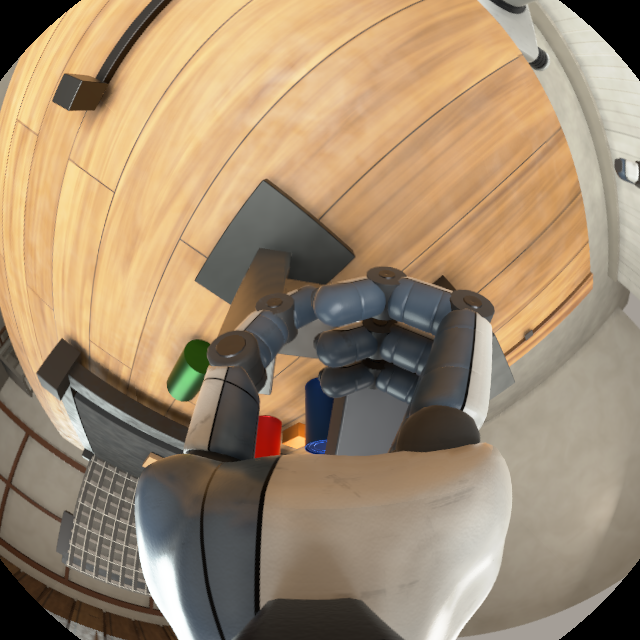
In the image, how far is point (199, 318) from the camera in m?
0.35

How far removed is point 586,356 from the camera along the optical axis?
167.2cm

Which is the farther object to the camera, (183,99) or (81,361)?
(81,361)

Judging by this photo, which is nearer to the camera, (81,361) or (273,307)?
(273,307)

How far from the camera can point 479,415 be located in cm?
4.1

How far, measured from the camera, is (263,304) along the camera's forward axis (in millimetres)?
116

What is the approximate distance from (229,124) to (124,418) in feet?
2.09

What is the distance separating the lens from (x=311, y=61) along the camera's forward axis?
0.15 metres

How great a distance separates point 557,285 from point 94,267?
34.71 inches

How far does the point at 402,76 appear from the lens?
6.12 inches

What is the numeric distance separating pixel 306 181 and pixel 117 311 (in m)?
0.39

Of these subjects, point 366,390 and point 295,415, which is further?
point 295,415

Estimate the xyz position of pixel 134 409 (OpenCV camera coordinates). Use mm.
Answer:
(-439, 212, 424)

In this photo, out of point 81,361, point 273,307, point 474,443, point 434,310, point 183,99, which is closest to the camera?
point 474,443

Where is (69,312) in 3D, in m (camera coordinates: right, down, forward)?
(-0.549, -0.016, 0.322)

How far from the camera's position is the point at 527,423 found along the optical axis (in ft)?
6.64

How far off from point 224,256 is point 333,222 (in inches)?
5.41

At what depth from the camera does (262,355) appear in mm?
97

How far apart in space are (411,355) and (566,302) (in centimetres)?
58.7

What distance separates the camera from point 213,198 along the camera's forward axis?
0.792 ft

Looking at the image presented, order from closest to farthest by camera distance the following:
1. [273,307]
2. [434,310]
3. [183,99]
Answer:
[434,310] < [273,307] < [183,99]

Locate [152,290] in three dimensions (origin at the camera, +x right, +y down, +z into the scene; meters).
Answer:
(-0.262, -0.046, 0.312)

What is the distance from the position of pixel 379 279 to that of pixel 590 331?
3682mm
